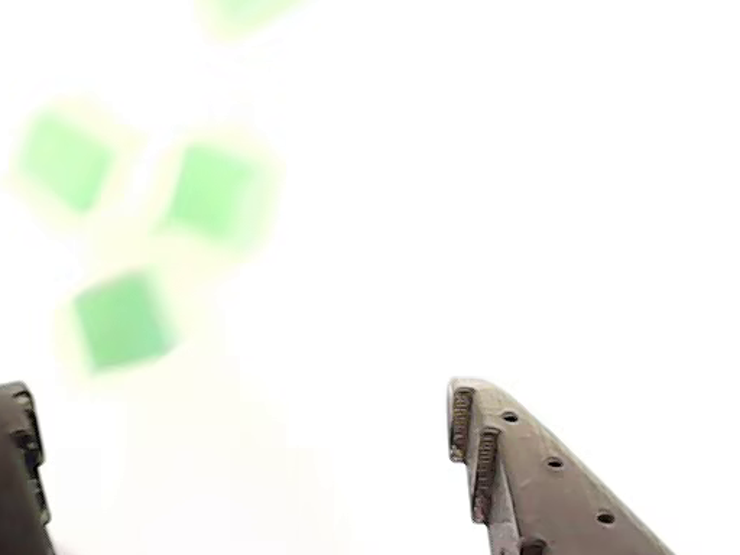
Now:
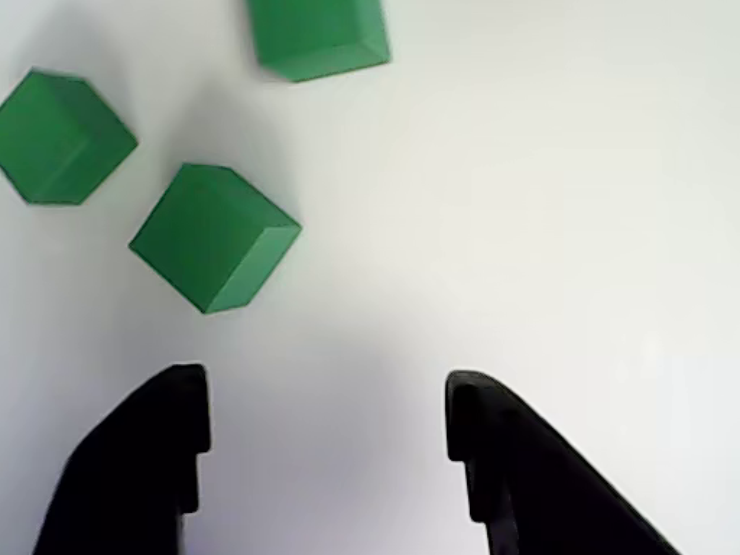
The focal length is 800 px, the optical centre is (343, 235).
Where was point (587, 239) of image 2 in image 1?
[522, 107]
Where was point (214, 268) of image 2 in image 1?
moved
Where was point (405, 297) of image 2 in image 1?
[377, 213]
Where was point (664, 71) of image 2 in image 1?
out of view
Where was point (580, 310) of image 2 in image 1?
[538, 173]
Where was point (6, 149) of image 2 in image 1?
moved
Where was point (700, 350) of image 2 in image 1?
[664, 175]
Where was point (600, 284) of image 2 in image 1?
[548, 143]
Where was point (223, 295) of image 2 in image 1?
moved
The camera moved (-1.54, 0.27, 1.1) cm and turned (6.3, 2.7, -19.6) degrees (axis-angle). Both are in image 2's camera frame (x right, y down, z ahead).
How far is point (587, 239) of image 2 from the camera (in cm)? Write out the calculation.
Match in image 1: (522, 107)
Lens distortion: too large to triangulate
Depth ≈ 15.3 cm
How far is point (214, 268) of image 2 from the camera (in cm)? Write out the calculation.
Match in image 1: it moved, so can't triangulate
Depth ≈ 14.4 cm
